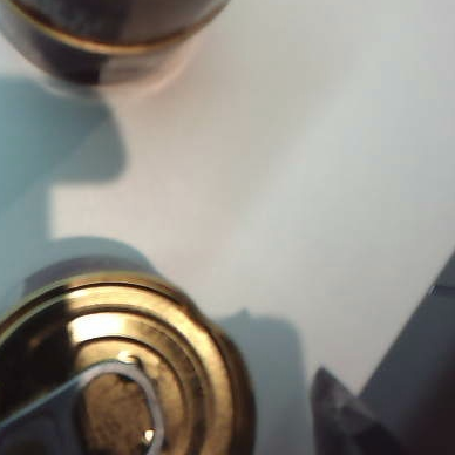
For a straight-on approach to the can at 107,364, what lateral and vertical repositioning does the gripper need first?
1mm to the left; 4mm up.
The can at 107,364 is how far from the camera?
94mm.
